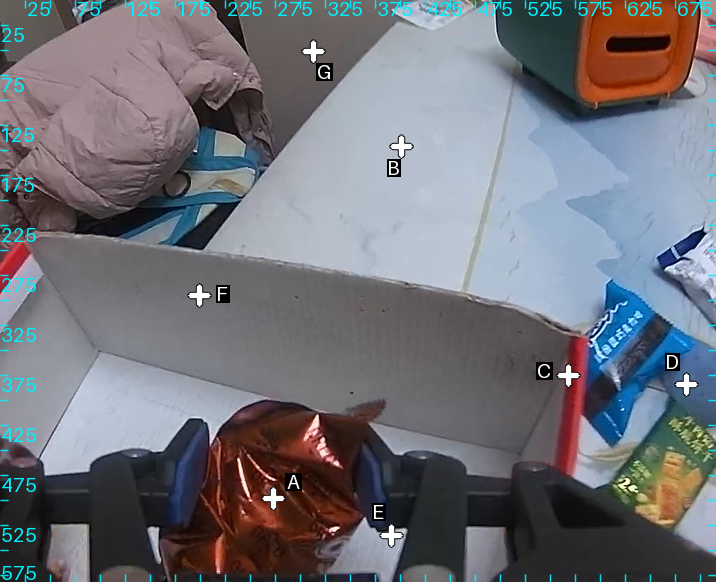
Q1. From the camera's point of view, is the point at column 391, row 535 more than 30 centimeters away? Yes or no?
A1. No.

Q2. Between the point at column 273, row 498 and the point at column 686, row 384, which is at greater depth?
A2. point at column 686, row 384

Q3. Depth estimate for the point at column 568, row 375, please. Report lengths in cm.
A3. 17.0

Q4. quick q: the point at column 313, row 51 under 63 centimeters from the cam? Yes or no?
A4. No.

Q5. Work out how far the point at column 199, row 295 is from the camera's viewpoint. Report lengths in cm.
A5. 23.2

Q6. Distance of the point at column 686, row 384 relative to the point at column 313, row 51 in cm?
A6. 104.1

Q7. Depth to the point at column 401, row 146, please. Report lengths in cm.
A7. 43.8

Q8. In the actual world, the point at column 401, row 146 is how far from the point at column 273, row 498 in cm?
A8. 37.0

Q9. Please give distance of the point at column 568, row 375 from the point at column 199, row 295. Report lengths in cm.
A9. 16.4

